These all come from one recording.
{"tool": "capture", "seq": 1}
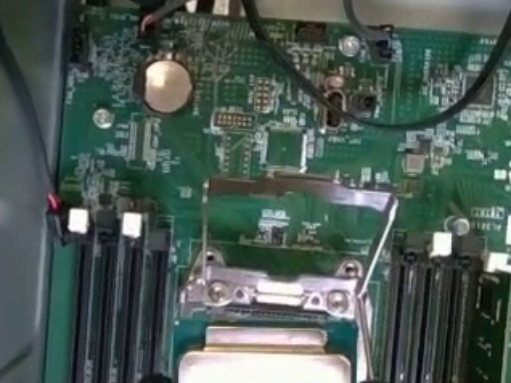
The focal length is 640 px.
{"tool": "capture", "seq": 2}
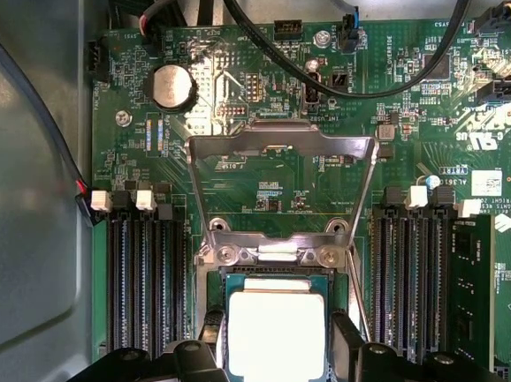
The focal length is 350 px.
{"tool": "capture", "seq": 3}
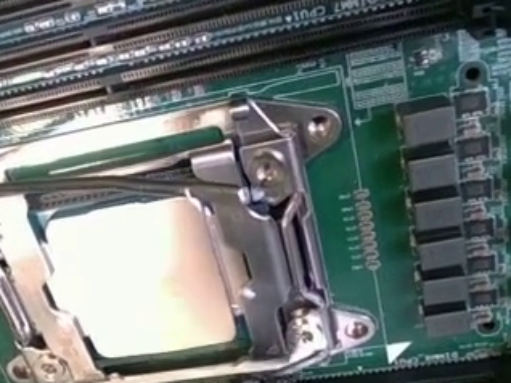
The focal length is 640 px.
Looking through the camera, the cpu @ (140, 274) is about 151 millimeters away.
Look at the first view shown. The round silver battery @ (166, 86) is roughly 21 millimeters across.
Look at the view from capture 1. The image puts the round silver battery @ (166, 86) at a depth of 248 millimeters.
